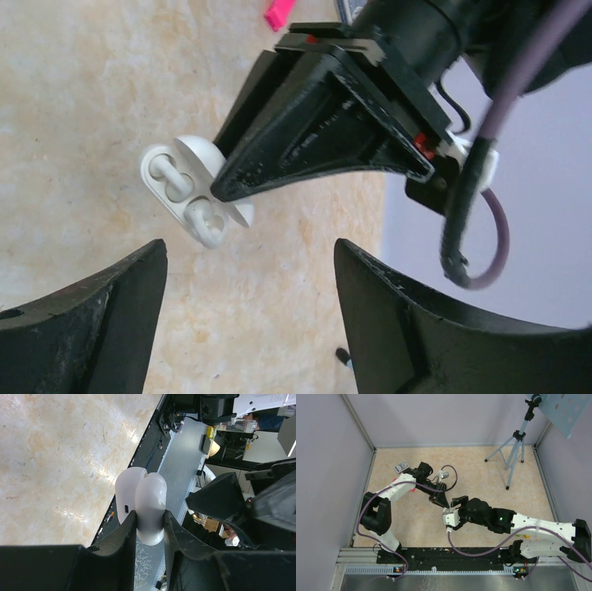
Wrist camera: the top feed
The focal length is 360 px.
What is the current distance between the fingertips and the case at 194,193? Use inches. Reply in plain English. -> Looks like 2.1 inches.
